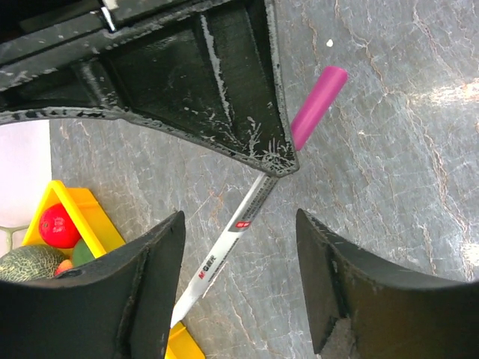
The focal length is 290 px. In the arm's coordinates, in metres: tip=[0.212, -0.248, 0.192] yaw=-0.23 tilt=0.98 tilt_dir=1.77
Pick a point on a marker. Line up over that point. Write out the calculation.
Marker: at (333, 78)
Spot straight below the gripper: (240, 218)
Offset right in the picture ≈ 0.046 m
Offset up in the picture ≈ 0.064 m
Picture right, in the arm's axes = (cos(yaw), sin(yaw)) = (cos(-0.23), sin(-0.23)) = (0.974, -0.228)
Picture up, in the arm's axes = (-sin(yaw), cos(yaw)) = (0.228, 0.974)
Move = offset right × picture right + offset up × picture up = 0.046 × (0.974, -0.228) + 0.064 × (0.228, 0.974) = (0.059, 0.052) m
Target = tip + move = (0.212, -0.248) + (0.059, 0.052) = (0.271, -0.196) m
Length of the move = √(0.059² + 0.052²) = 0.079 m
Lined up already (within 0.02 m)? 0.079 ≥ 0.02, so no
